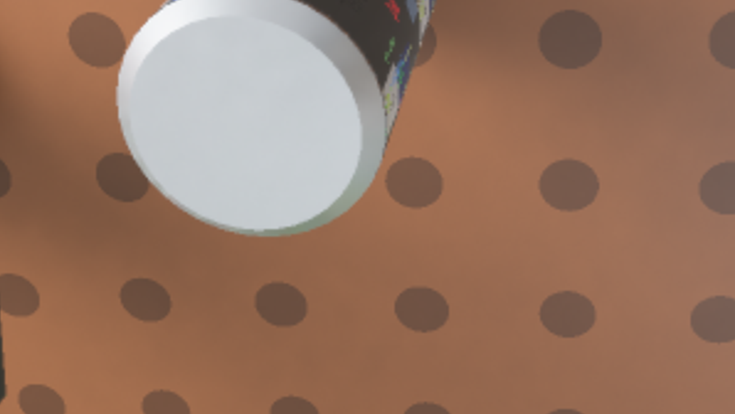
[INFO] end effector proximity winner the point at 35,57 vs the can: the can
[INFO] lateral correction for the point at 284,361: 6 centimeters to the left
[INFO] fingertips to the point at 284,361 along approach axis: 23 centimeters
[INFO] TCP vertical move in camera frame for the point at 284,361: down
